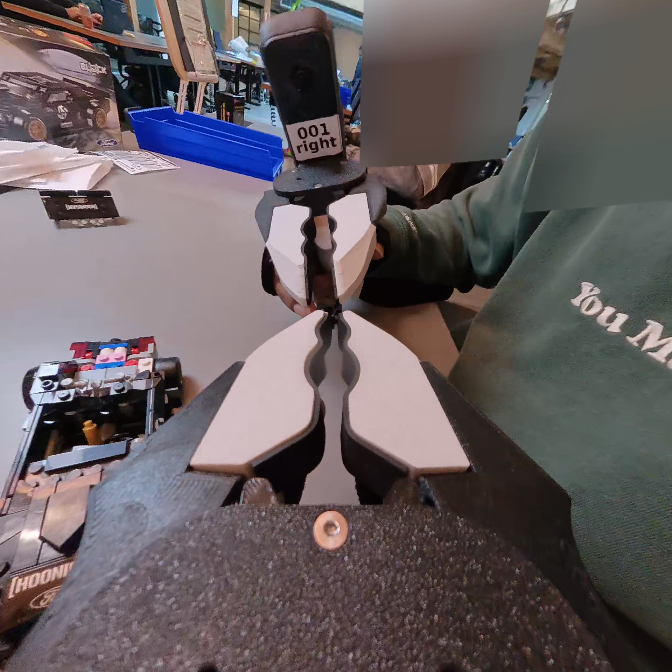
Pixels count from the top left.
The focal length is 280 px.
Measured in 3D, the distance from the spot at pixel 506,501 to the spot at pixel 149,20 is 6304 millimeters.
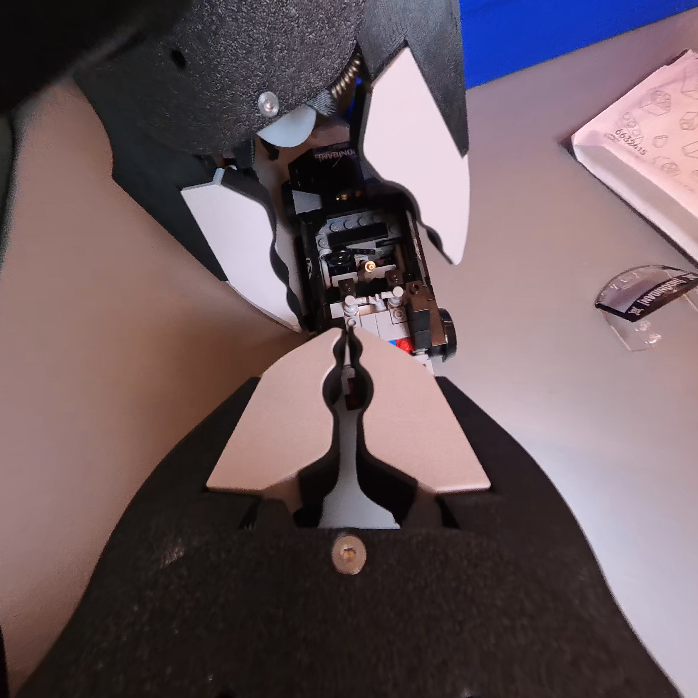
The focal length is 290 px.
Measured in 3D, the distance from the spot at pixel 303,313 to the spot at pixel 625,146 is 229 millimeters.
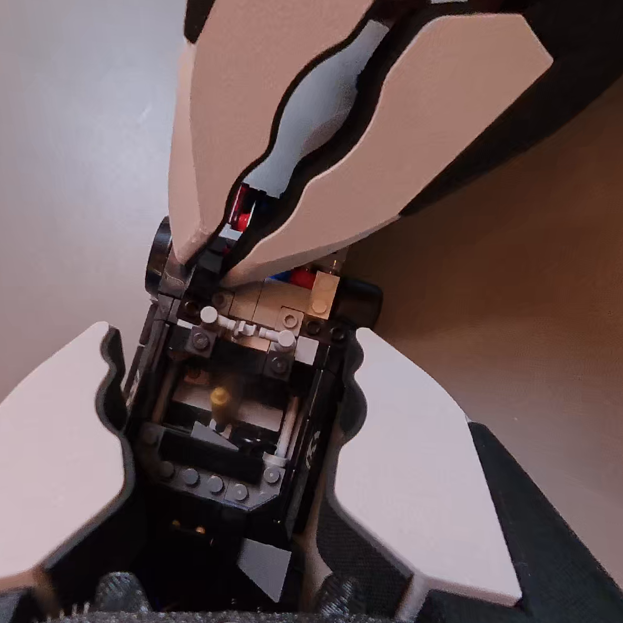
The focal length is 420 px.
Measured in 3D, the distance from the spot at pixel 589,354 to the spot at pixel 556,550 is 130 millimeters.
